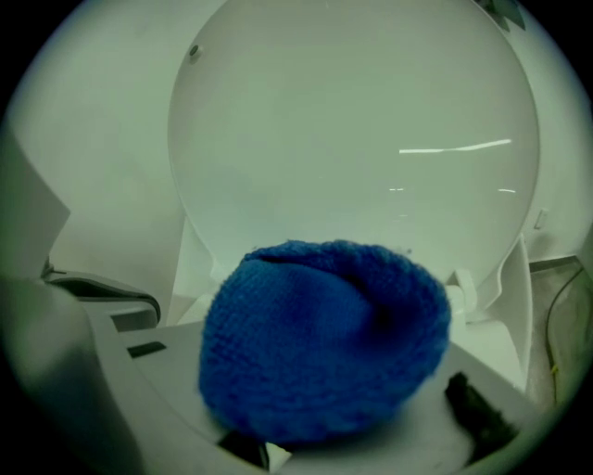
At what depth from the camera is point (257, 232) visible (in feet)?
0.471

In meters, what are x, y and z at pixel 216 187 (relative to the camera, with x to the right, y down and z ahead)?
(-0.088, -0.052, 0.135)

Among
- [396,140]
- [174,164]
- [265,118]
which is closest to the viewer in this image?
[396,140]

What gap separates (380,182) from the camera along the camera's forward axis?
0.293 ft

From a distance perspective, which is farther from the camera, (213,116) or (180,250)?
(180,250)

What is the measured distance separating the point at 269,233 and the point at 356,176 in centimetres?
9.4

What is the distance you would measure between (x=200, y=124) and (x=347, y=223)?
181 millimetres

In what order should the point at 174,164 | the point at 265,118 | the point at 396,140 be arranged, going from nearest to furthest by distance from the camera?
the point at 396,140 → the point at 265,118 → the point at 174,164

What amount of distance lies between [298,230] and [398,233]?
8.4cm

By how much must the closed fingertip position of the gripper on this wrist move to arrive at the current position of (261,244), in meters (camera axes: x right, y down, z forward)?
(-0.032, -0.044, 0.041)

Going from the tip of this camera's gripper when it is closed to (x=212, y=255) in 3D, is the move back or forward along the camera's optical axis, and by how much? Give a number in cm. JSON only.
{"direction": "forward", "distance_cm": 6.5}

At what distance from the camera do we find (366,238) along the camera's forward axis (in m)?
0.107

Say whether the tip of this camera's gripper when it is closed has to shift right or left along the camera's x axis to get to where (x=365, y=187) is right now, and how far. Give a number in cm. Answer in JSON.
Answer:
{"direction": "right", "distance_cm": 5.7}

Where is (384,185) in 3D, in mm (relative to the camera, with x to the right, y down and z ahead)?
(62, -37, 89)

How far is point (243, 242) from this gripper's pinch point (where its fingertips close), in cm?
8.6

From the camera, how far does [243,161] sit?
11.8 cm

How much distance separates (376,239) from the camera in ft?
0.340

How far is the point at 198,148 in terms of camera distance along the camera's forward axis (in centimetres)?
11.9

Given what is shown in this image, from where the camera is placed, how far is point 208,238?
6.39 inches

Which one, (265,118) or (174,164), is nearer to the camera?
(265,118)

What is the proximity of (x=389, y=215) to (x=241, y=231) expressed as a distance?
0.143m

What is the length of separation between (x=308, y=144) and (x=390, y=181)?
0.067 m

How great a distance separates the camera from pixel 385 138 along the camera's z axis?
77mm

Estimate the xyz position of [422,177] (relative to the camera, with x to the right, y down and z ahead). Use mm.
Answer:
(87, -41, 74)

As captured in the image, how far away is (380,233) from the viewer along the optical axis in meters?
0.101

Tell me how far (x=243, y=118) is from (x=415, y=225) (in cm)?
17.1

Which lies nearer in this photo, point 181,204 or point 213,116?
point 213,116
